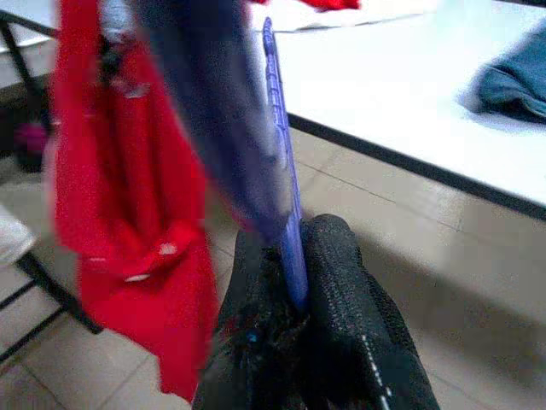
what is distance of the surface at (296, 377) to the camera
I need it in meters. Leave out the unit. 0.061
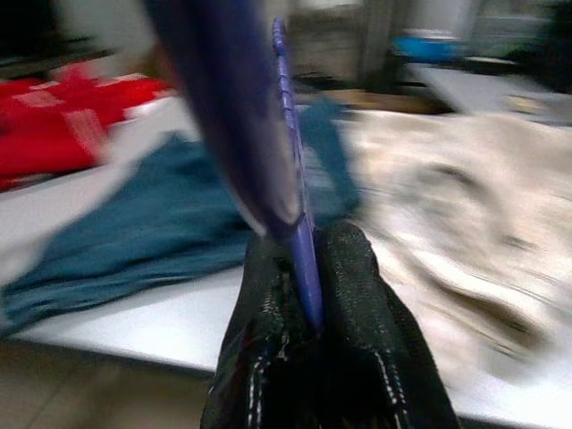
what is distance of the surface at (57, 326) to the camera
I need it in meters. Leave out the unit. 0.234
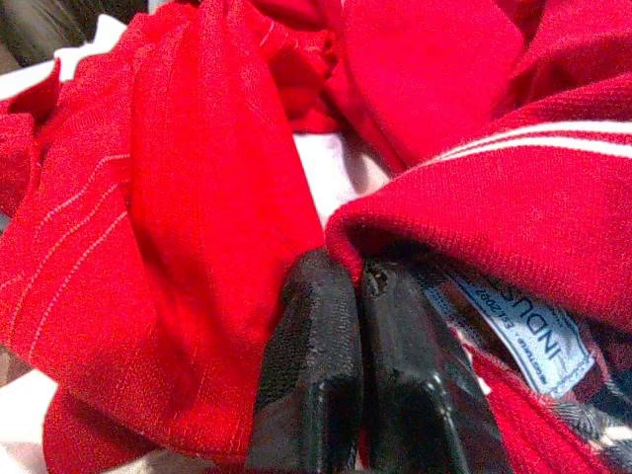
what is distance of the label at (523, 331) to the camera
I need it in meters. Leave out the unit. 0.083
